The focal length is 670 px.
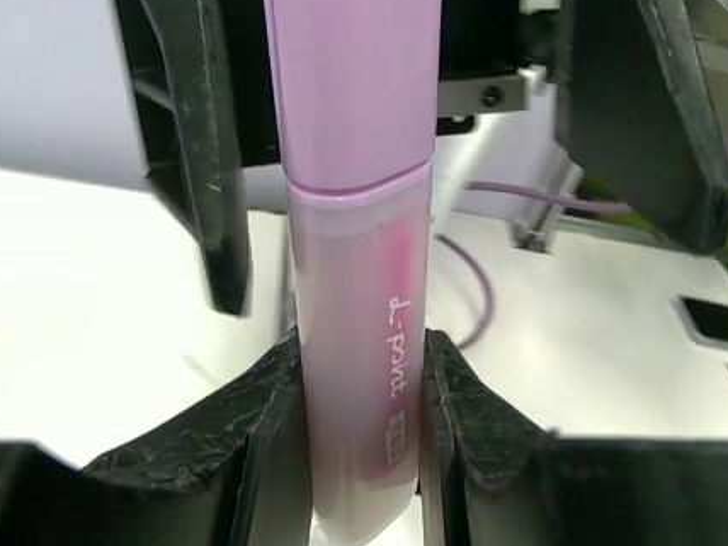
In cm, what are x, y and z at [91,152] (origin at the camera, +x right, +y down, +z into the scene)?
(-30.1, -13.4, 74.9)

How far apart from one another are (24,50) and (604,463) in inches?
30.00

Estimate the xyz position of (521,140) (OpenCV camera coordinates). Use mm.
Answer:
(182, -153, 762)

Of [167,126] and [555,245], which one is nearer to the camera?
[167,126]

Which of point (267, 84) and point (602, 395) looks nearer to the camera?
point (267, 84)

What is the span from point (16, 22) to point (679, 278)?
819mm

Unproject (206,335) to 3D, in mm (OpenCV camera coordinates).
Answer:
(-140, 56, 606)

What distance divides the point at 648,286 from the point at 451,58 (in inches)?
29.02

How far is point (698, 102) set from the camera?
0.11m

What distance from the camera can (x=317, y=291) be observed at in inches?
4.03

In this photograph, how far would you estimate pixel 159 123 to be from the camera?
0.512ft

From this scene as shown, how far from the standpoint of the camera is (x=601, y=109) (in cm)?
13.3

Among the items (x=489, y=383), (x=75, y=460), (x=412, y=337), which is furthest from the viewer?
(x=489, y=383)

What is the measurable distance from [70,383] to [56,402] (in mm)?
19

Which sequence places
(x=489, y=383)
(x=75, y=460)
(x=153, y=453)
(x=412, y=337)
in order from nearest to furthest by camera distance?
1. (x=153, y=453)
2. (x=412, y=337)
3. (x=75, y=460)
4. (x=489, y=383)

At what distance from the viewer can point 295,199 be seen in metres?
0.10

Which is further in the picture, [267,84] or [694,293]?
[694,293]

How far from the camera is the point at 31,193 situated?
696 mm

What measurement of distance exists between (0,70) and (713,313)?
2.770 ft

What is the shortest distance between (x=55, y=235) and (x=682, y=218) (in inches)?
25.68

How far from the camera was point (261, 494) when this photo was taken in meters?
0.08

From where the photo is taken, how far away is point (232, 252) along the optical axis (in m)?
0.10

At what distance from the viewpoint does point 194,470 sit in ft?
0.23
